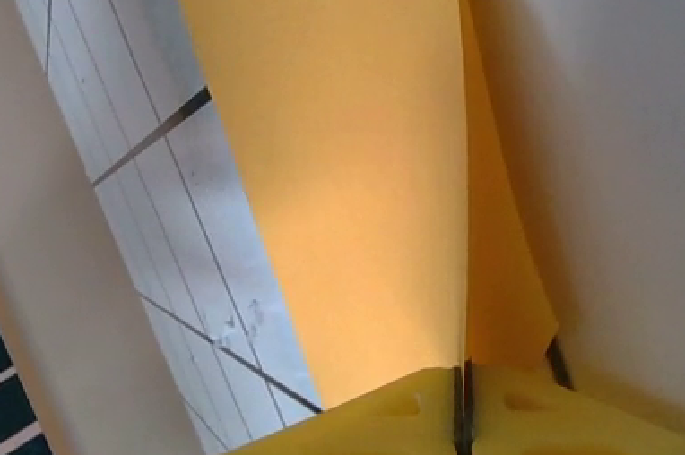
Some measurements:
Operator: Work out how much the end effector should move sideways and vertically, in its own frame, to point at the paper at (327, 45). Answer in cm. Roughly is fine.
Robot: It's 2 cm to the left and 4 cm up.
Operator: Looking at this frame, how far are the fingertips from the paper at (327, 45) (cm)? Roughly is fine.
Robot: Something like 6 cm.
